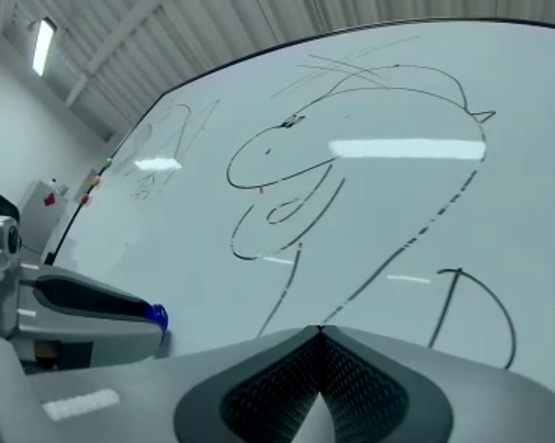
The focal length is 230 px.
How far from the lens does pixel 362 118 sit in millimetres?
201

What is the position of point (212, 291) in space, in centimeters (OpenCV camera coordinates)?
(-5.4, 5.6, 18.5)

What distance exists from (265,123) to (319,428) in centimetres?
29.7

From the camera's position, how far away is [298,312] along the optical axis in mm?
142

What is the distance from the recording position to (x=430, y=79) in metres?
0.187

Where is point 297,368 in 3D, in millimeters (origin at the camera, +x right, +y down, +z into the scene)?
(6, 62, 87)

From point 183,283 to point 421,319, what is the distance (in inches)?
7.56

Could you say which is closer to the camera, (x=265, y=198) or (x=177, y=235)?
(x=265, y=198)

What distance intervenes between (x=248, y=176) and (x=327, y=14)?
159.9 centimetres

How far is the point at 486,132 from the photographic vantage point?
0.130 m

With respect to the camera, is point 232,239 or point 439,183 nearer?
point 439,183

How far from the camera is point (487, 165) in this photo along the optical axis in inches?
4.70

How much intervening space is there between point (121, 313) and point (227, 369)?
152 mm

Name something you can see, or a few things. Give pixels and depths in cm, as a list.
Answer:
- blue magnet (156, 318): 16.9 cm

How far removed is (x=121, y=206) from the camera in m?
0.366

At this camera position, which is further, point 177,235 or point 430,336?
point 177,235

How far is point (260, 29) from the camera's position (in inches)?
54.71

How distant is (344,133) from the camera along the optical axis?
20.2cm
